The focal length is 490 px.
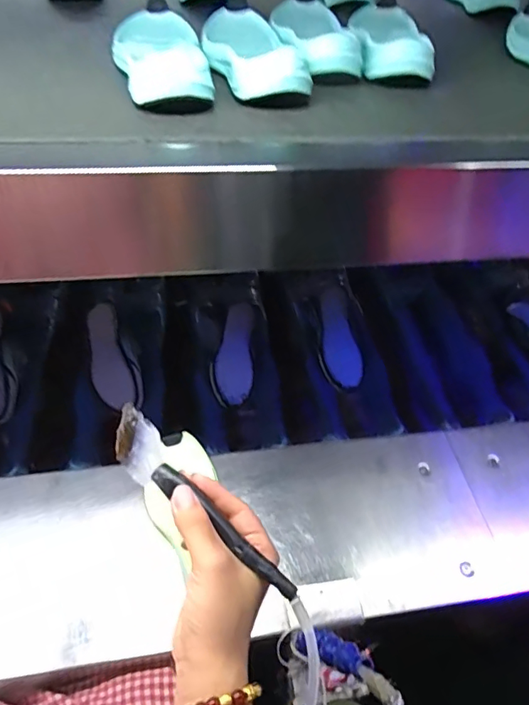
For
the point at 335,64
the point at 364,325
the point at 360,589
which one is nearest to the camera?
the point at 335,64

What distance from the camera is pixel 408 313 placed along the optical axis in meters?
0.981

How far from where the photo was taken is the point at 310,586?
569 mm

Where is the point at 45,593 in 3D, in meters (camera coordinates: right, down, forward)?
(-0.251, 0.278, 0.557)

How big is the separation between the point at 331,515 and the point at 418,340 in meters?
0.473

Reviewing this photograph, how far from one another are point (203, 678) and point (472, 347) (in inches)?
31.61

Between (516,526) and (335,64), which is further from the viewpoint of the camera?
(516,526)

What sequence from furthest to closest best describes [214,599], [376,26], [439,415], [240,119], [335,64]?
[439,415]
[376,26]
[335,64]
[240,119]
[214,599]

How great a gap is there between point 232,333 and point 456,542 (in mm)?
466

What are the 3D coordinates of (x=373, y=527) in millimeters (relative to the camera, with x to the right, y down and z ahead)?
(143, 230, 622)

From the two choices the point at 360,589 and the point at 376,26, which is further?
the point at 376,26

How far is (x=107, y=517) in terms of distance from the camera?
2.006 ft

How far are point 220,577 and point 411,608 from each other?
37.9 centimetres

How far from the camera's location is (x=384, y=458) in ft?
2.248

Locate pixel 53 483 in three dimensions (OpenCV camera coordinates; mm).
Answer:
(-276, 173, 643)

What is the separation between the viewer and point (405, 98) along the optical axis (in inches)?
20.47

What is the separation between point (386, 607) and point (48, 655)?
0.377 m

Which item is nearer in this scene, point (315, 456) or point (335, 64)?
point (335, 64)

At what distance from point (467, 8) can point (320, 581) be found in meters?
0.878

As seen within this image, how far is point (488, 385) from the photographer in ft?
2.904

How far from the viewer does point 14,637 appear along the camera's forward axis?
1.727 ft

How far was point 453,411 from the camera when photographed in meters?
0.907

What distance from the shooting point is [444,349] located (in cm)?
94.5
